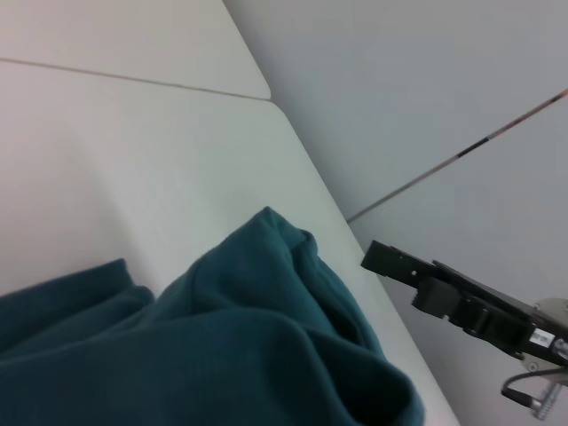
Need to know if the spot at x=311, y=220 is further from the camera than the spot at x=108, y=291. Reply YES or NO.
YES
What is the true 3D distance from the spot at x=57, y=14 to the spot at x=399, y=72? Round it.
42cm
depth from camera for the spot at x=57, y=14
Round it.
47cm
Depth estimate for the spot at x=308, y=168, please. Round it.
73cm
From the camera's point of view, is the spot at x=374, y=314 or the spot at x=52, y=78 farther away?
the spot at x=374, y=314
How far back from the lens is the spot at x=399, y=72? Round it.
70cm
